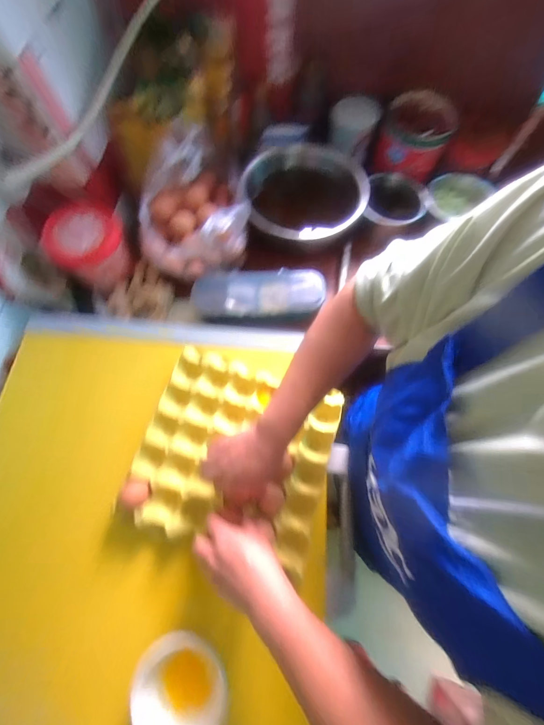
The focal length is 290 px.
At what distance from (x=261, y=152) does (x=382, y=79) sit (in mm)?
393

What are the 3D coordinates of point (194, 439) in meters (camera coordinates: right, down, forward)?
(-0.125, 0.124, 0.474)

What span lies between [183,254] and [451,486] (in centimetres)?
54.6

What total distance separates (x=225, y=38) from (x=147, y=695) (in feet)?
3.424

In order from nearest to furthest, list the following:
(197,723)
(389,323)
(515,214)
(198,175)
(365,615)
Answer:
(515,214)
(389,323)
(197,723)
(198,175)
(365,615)

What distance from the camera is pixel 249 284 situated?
0.595 meters

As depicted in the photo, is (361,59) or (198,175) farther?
(361,59)

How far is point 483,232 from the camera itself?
215 millimetres

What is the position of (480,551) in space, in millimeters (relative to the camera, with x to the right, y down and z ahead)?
(131, 119, 183)

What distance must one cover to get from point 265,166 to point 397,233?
13.60 inches

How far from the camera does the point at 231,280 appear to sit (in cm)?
58.9

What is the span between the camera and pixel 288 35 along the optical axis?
60.8 cm

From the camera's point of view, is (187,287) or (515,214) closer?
(515,214)

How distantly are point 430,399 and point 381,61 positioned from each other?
0.875 metres

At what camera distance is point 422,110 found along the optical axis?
66.1 cm

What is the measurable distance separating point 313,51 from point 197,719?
1.158 meters

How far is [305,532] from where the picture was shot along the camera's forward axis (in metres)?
0.433

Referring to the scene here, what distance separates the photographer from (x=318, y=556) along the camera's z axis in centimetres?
42.4

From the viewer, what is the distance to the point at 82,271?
618mm

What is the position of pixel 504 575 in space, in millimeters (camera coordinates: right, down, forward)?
(135, 123, 169)

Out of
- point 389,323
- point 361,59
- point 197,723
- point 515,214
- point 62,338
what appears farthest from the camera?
point 361,59

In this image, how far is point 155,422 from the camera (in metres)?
0.475
